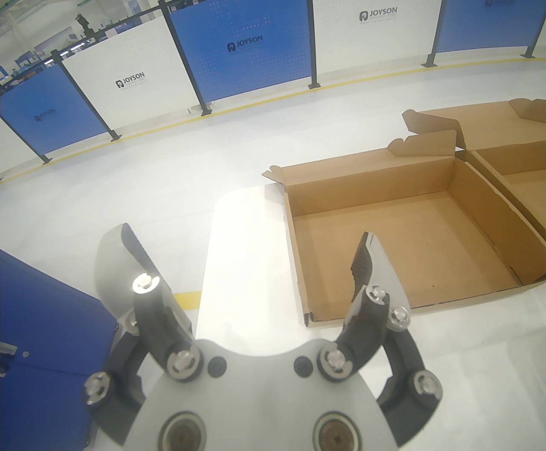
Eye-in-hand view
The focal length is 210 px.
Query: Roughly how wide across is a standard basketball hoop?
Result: A standard basketball hoop is about 46 centimetres (18 inches) across on the inside.
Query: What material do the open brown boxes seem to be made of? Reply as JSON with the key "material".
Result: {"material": "cardboard"}
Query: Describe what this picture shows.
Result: A two-fingered gripper reaches over a white surface holding open, empty brown boxes, with blue and white JOYSON barrier panels in the background.
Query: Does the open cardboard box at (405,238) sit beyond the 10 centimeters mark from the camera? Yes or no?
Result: Yes.
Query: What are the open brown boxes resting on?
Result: A white surface
